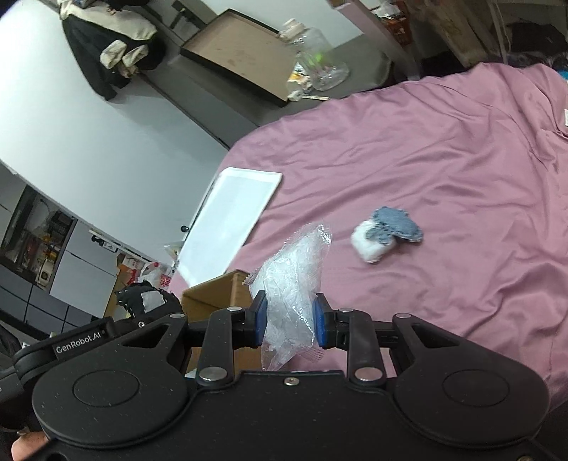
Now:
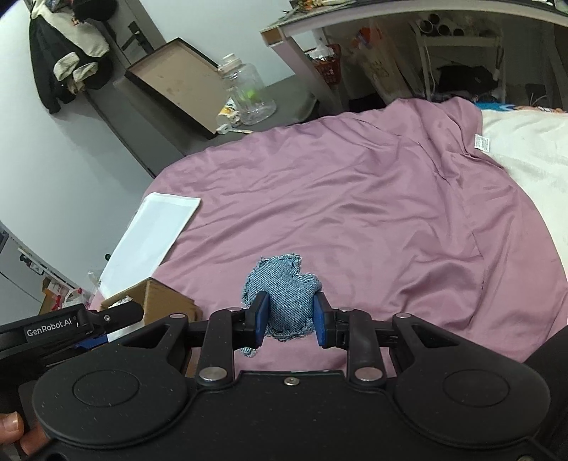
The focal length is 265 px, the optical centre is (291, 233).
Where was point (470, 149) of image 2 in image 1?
[561, 126]
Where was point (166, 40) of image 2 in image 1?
[216, 12]
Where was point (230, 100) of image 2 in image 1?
[298, 65]
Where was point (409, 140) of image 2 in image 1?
[500, 111]
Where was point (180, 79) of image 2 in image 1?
[240, 50]
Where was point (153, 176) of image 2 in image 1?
[227, 147]
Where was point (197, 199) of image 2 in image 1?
[278, 174]
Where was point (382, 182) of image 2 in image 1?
[478, 160]
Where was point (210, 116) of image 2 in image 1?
[279, 83]
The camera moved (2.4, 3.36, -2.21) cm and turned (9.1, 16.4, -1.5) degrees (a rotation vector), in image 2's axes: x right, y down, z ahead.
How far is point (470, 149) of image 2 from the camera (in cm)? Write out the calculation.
Match in image 1: (561, 126)
Lens distortion: too large to triangulate
Depth ~ 33.0 cm
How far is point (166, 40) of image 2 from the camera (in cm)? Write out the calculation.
Match in image 1: (216, 12)
Lens distortion: too large to triangulate
Depth ~ 84.3 cm
